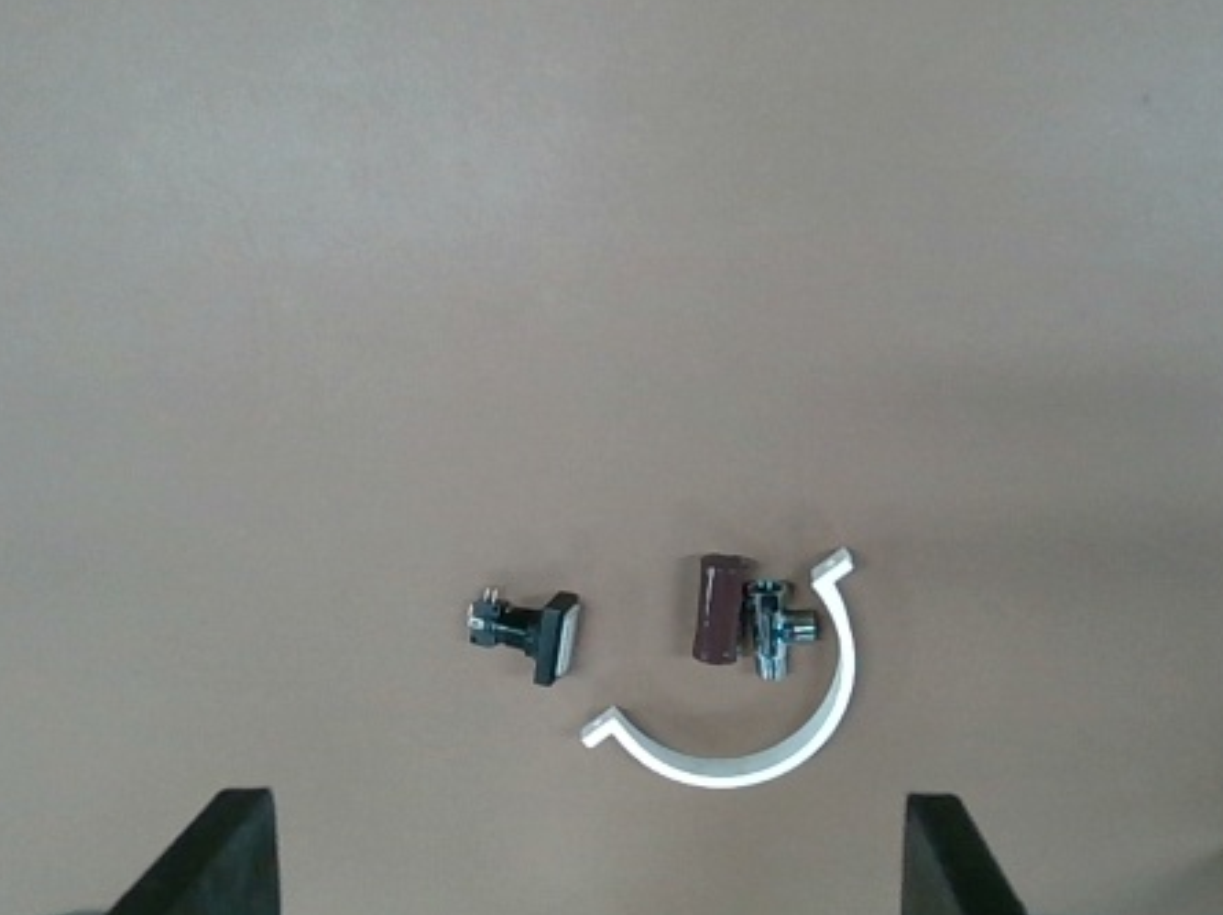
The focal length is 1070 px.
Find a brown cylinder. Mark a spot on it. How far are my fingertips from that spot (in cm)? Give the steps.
Where the fingertips would meet: at (590, 854), depth ≈ 16.4 cm
Brown cylinder: at (724, 575), depth ≈ 63.0 cm
Forward = object depth - fingertip depth = 63.0 - 16.4 = 46.6 cm
Right of the fingertips ≈ 5.0 cm
Down from the fingertips ≈ 1.1 cm
Distance = √(forward² + right² + down²) = √(46.6² + 5.0² + 1.1²) = 46.9 cm
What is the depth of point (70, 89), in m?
0.616
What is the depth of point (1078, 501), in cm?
63.2
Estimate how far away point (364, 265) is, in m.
0.628
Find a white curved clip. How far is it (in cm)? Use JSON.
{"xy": [699, 770], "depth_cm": 66.4}
